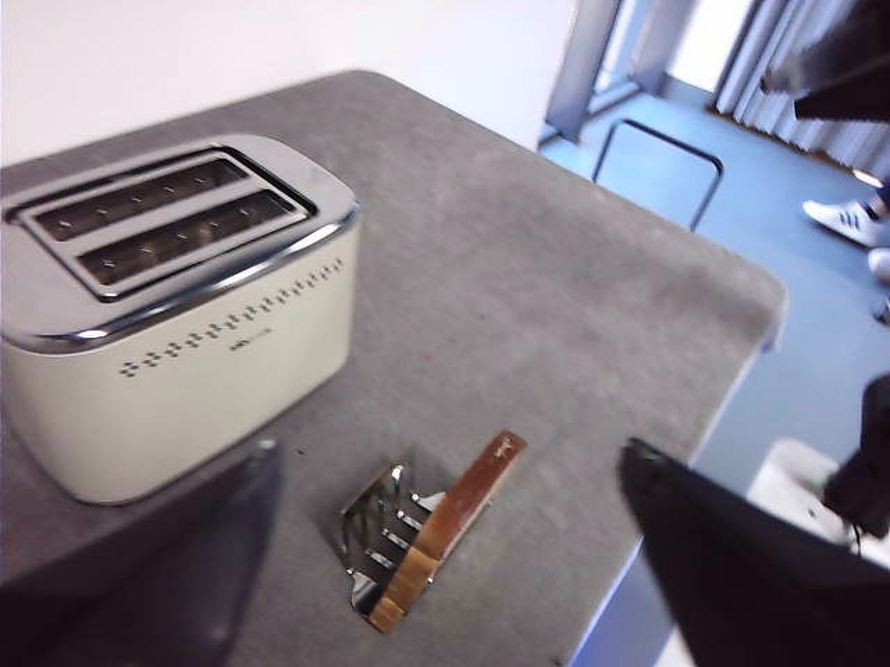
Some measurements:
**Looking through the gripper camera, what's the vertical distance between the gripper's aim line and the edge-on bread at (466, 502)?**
down 140 millimeters

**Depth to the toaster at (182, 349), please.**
386 millimeters

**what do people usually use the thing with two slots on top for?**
browning slices of bread

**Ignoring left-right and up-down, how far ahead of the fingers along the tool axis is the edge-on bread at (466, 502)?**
182 millimeters

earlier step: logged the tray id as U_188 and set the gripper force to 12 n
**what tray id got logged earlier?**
U_188

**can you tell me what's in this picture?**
a cream appliance with two slots on top sits on a grey table near a small metal rack holding a brown slice, with a blue floor and someone's white shoe in the background.

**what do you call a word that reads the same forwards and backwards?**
it's called a palindrome.

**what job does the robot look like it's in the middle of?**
handling bread for toasting

